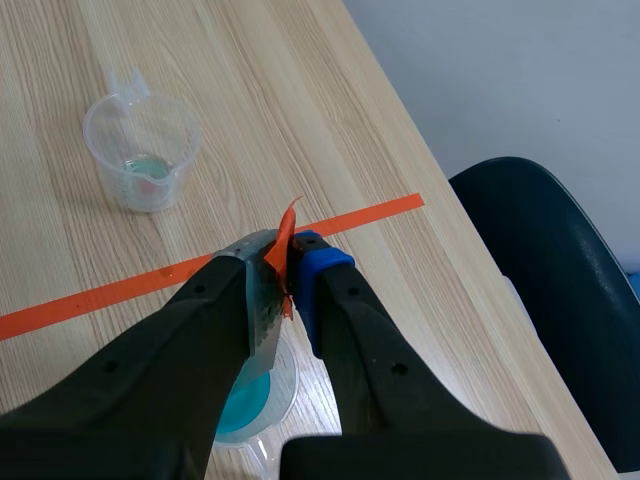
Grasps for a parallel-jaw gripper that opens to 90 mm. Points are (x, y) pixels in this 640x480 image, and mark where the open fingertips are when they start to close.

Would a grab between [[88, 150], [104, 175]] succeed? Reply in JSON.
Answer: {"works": false, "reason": "too_narrow"}

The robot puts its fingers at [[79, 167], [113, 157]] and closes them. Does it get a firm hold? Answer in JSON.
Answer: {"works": true}

